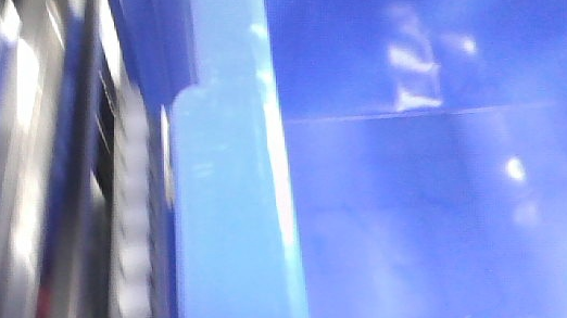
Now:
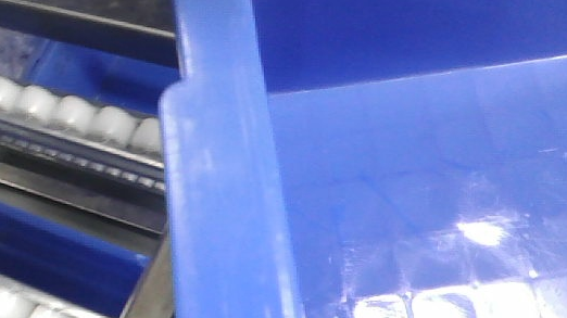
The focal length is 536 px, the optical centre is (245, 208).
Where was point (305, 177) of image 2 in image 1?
[401, 239]
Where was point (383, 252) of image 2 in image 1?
out of view
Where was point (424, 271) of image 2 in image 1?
out of view
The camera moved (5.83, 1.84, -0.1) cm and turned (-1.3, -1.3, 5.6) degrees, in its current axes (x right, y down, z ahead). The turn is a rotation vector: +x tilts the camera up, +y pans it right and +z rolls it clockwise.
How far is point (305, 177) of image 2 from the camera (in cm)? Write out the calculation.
In image 1: (401, 239)
Lens distortion: small
With the camera's turn undone = (401, 239) rotated by (1.3, 1.3, -5.6) degrees = (416, 211)
Shift in x = 416 - 305 = 111 px
Pixels from centre = 416 - 245 = 171 px
Depth = (focal length * move right - pixels from centre * move ahead) / shift = (536 * 5.83 - 171 * (-0.1)) / 111 = (3124.88 - (-17.1)) / 111 = 3141.98 / 111 = 28.3 cm
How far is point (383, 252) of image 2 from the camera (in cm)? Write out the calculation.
In image 1: out of view, so can't triangulate
Estimated depth ~ 26.9 cm
